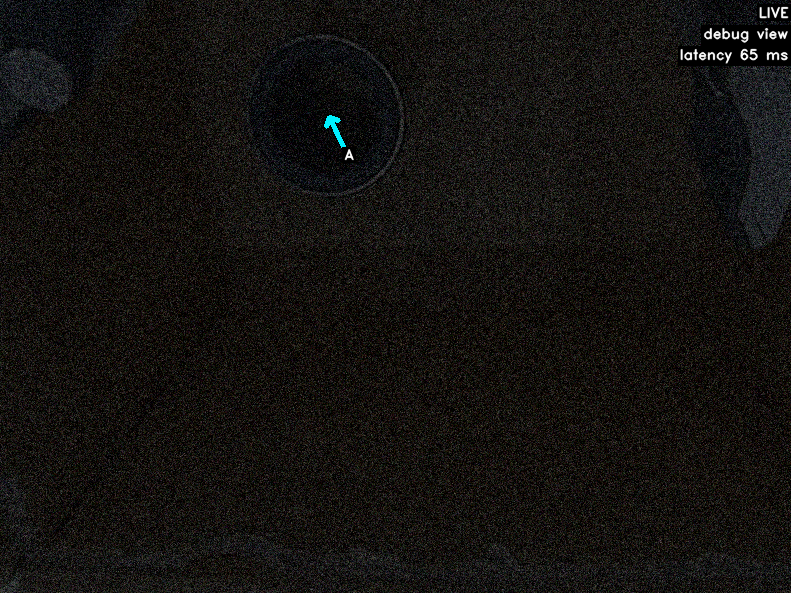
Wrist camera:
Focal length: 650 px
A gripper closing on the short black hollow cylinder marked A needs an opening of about 5.2 cm.
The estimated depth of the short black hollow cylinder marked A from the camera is 25.4 cm.
